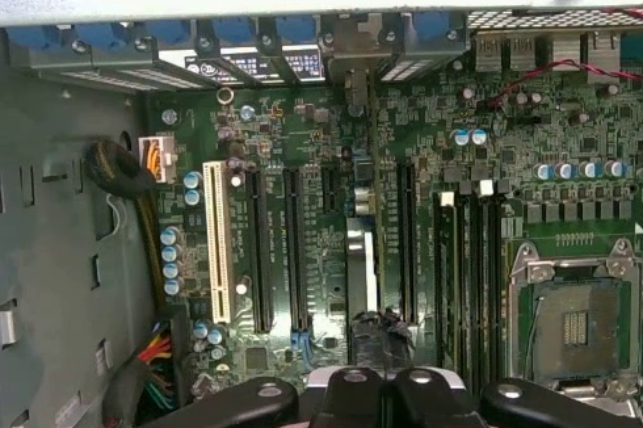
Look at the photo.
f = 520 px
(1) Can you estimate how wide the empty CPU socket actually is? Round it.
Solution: 0.07m
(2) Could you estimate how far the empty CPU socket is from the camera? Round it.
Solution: 0.29m
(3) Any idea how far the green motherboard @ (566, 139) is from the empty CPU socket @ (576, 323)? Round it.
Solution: 0.11m
